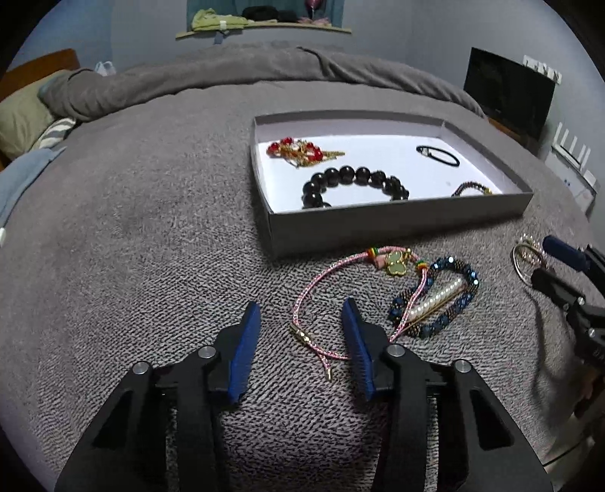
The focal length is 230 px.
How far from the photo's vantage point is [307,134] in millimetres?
264

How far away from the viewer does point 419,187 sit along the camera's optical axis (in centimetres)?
20.0

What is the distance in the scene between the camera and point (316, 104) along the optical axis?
15.02 inches

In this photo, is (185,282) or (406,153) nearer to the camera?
(185,282)

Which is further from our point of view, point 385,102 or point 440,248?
point 385,102

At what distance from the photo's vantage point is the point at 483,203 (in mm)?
143

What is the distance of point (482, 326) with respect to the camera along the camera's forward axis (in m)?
0.103

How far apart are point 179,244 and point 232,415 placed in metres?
0.116

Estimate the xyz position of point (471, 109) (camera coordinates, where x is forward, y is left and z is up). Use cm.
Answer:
(65.6, -71.4, 59.3)

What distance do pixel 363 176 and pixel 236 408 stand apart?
19.3 cm

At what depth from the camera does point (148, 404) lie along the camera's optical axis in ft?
0.164

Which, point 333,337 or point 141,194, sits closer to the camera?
point 333,337

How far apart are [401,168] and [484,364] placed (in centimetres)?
20.3

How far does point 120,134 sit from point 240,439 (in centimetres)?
53.4

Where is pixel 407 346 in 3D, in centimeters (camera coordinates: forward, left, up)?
(10.1, -5.2, -4.8)

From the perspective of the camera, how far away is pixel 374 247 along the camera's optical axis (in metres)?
0.145

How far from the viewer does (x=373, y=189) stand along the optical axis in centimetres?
19.4

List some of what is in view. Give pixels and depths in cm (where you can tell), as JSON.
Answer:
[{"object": "blue beaded bracelet", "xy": [465, 300]}, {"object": "black bead bracelet", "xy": [358, 179]}, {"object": "pink cord bracelet", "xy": [372, 253]}, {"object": "red-and-gold ornament", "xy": [298, 151], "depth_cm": 22.3}, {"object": "grey bedspread", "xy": [151, 212], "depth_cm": 16.9}, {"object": "black band", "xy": [438, 155]}]
